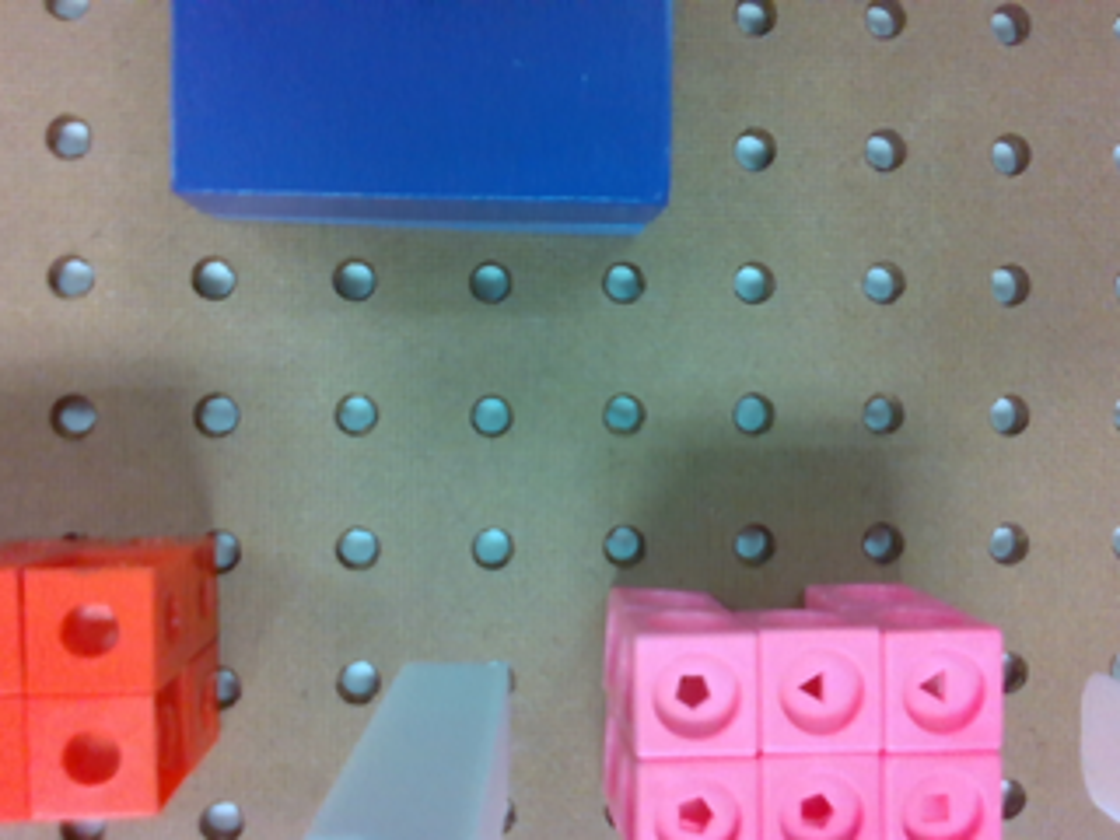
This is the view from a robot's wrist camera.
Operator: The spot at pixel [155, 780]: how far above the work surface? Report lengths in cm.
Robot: 3.8 cm.
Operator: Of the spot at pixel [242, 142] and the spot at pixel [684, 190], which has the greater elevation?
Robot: The spot at pixel [242, 142].
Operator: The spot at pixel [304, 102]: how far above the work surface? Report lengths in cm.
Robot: 3.0 cm.
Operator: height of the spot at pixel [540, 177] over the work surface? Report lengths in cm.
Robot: 3.0 cm.
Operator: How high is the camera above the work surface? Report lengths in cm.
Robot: 20.5 cm.
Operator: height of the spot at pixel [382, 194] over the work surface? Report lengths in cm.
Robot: 3.0 cm.
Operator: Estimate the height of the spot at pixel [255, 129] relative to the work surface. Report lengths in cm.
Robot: 3.0 cm.
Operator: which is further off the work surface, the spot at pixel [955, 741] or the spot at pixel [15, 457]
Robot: The spot at pixel [955, 741].
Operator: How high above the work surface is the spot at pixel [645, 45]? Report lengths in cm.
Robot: 3.1 cm.
